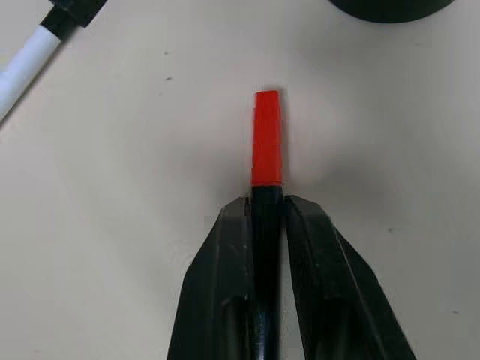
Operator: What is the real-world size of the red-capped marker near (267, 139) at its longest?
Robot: It's 3.5cm long.
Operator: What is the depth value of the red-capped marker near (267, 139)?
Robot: It's 10.3cm away.
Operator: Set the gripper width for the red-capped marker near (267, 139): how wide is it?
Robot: Close to 1.0cm.
